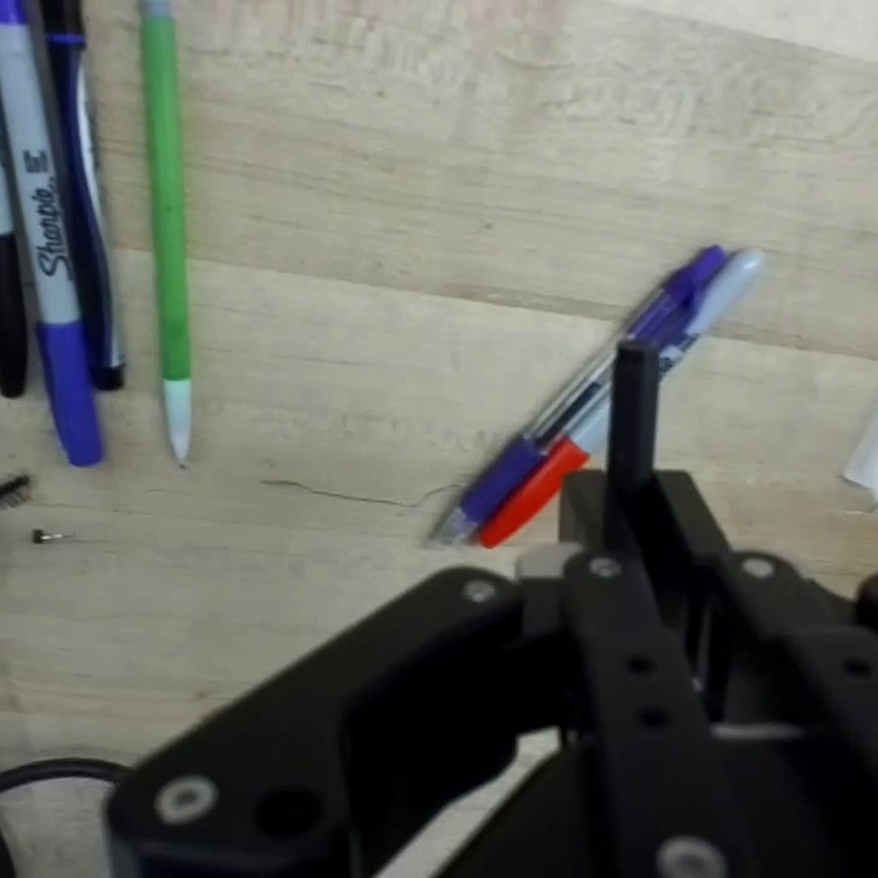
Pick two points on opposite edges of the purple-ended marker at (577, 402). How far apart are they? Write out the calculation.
Physical size: about 13.9 cm
Opposite edges: (443, 544), (722, 251)
Apparent size = sqrt((722 - 443)^2 + (544 - 251)^2) = 405 px
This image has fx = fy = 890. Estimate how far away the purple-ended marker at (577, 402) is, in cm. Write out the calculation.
Depth = focal length * physical size / apparent size = 890 * 13.9 / 405 = 30.5 cm
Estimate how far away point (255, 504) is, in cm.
31.1
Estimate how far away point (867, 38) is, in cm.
26.9
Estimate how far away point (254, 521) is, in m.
0.31
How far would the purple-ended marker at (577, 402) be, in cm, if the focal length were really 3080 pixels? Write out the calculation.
Depth = focal length * physical size / apparent size = 3080 * 13.9 / 405 = 105.7 cm
